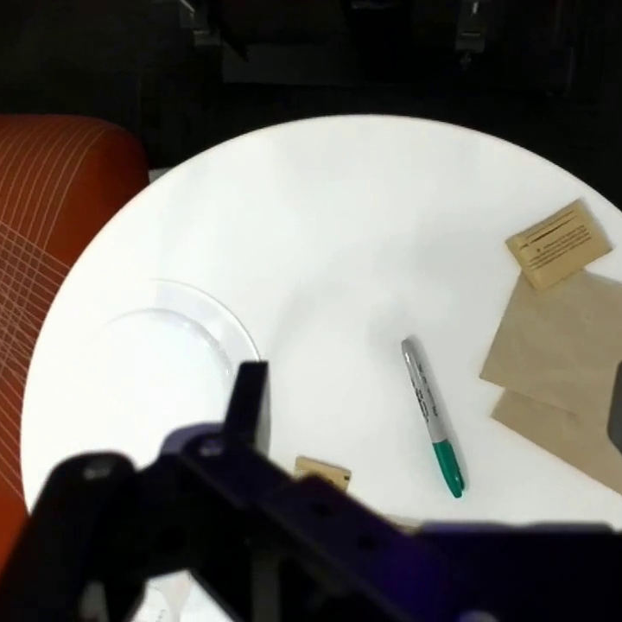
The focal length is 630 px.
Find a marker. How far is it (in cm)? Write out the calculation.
Pixel: (442, 447)
Endpoints: (406, 338), (459, 496)
Size in the image = sqrt((459 - 406)^2 + (496 - 338)^2) = 167 px
Actual size: about 13.9 cm
Depth = focal length * actual size / size in the image = 630 * 13.9 / 167 = 52.4 cm
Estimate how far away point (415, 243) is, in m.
0.506
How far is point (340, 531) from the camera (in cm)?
8.7
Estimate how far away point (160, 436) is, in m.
0.557
